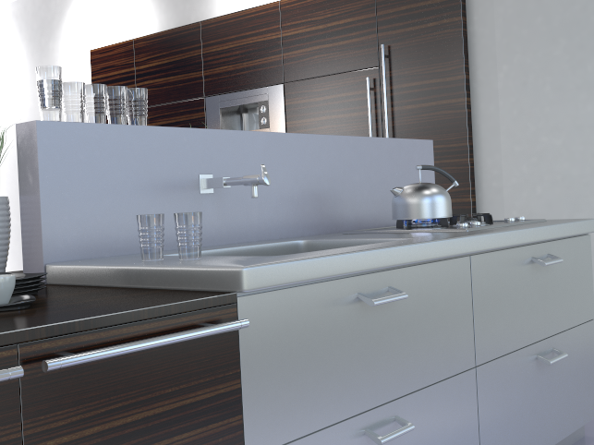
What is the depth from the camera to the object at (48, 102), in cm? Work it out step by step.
Edges: (49, 78), (49, 120)
Actual size across the line of sight: about 11.8 cm
Apparent size = 120 - 78 = 42 px
Focal length: about 820 px
Depth = focal length * actual size / apparent size = 820 * 11.8 / 42 = 230.4 cm
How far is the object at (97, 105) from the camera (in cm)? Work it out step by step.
Edges: (96, 83), (96, 123)
Actual size across the line of sight: about 11.8 cm
Apparent size = 123 - 83 = 40 px
Depth = focal length * actual size / apparent size = 820 * 11.8 / 40 = 241.9 cm
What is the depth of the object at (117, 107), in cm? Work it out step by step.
Edges: (116, 85), (118, 124)
Actual size across the line of sight: about 11.8 cm
Apparent size = sqrt((118 - 116)^2 + (124 - 85)^2) = 39 px
Depth = focal length * actual size / apparent size = 820 * 11.8 / 39 = 248.1 cm
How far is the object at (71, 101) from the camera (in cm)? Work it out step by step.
Edges: (73, 81), (73, 121)
Actual size across the line of sight: about 11.8 cm
Apparent size = 121 - 81 = 40 px
Depth = focal length * actual size / apparent size = 820 * 11.8 / 40 = 241.9 cm
